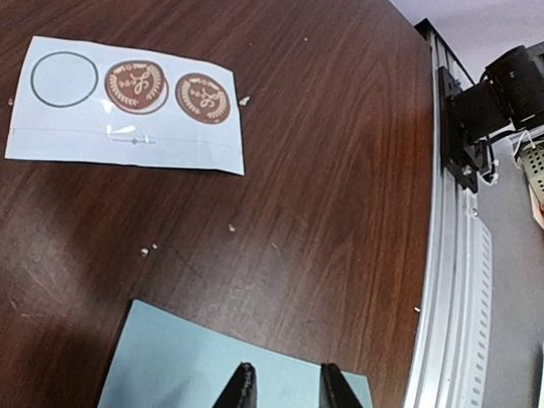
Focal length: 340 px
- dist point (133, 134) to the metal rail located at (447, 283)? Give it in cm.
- 25.8 cm
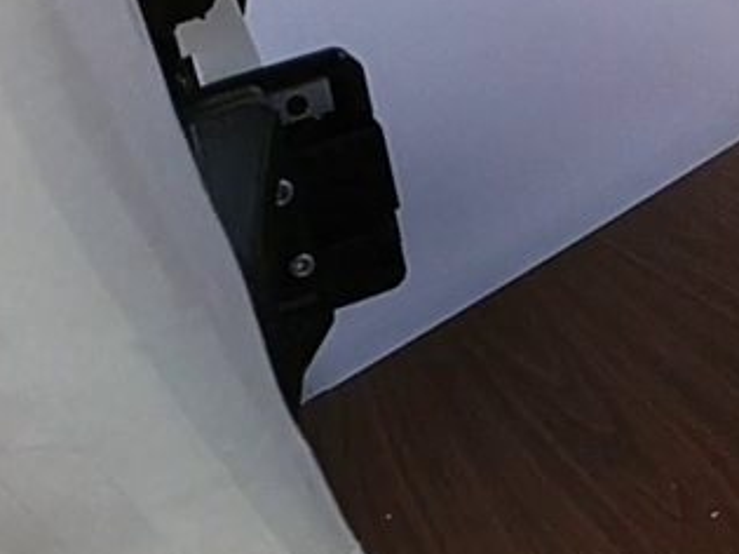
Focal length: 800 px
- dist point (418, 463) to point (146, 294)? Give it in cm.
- 55.7 cm
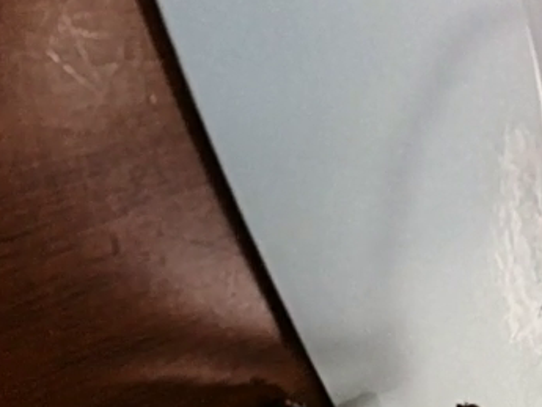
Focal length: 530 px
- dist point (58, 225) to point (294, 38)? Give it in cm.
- 5.0 cm
